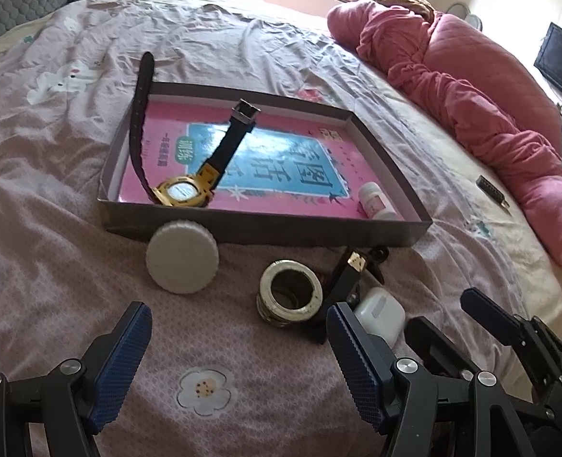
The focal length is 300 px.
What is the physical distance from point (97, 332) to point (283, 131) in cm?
31.2

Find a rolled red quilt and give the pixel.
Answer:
(487,105)

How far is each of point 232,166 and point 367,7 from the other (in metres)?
1.081

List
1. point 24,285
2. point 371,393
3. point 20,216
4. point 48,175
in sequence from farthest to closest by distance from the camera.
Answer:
point 48,175
point 20,216
point 24,285
point 371,393

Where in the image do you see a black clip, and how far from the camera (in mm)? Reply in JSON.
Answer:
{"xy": [348, 278], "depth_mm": 218}

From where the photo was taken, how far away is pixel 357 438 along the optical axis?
161mm

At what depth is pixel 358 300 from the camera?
23.6 cm

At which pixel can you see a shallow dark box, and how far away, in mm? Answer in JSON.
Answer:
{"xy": [266, 230], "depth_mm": 226}

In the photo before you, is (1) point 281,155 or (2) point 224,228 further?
(1) point 281,155

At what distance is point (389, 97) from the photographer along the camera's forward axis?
712mm

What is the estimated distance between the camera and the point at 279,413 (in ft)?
0.516

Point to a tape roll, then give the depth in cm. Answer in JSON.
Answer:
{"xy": [290, 290], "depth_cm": 20.5}

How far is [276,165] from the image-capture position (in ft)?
1.013

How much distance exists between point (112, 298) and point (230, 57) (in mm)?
514

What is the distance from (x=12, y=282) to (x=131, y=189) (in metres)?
0.126

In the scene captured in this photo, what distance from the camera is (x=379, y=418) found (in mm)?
65

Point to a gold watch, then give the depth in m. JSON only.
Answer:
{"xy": [182, 194], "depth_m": 0.217}

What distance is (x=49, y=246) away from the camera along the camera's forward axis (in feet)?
0.530

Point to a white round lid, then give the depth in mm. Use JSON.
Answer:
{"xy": [182, 257], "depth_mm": 186}

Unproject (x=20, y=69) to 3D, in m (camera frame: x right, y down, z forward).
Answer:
(-0.414, -0.267, 0.289)

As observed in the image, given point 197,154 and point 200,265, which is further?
point 197,154

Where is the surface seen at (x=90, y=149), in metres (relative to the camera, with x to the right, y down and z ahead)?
(-0.185, -0.079, 0.240)

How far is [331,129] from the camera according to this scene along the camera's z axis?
41.6 centimetres
